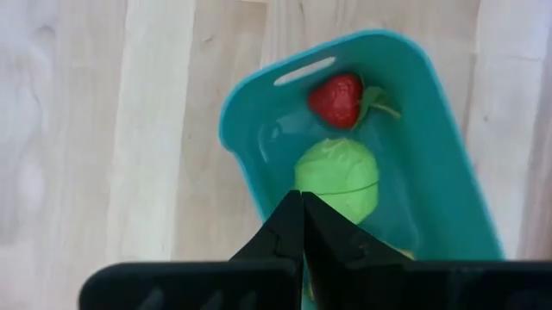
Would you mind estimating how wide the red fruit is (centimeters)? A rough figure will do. 3 cm
